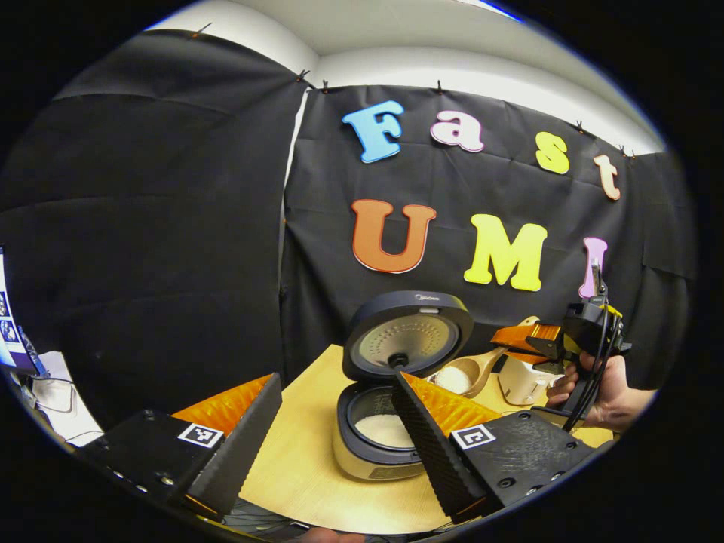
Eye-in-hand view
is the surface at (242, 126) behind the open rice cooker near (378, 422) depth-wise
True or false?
True.
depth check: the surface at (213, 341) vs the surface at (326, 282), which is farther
The surface at (326, 282).
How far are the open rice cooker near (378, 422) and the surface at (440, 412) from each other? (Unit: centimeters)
41.9 cm.
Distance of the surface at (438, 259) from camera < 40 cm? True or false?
False.
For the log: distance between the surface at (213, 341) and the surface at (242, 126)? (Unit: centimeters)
84.2 cm.
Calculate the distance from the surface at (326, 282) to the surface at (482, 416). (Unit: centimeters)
86.8 cm.
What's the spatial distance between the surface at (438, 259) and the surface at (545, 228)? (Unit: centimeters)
49.3 cm.
